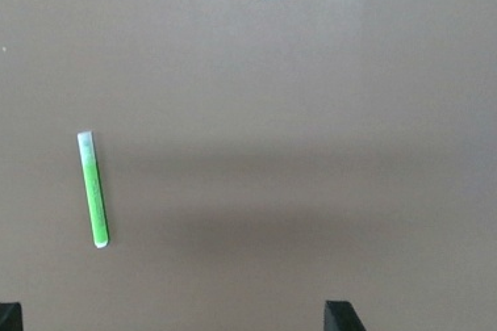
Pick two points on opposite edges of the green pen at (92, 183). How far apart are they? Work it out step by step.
Actual span: about 13.3 cm
Edges: (84, 131), (102, 247)
Span in pixels = sqrt((102 - 84)^2 + (247 - 131)^2) = 117 px
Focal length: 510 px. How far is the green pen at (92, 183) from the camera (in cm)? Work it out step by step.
Depth = focal length * actual span / span in pixels = 510 * 13.3 / 117 = 58.0 cm
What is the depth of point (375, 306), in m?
0.56
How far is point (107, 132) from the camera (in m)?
0.57
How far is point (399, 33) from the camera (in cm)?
51.4
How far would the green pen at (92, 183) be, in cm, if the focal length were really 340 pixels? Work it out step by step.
Depth = focal length * actual span / span in pixels = 340 * 13.3 / 117 = 38.6 cm
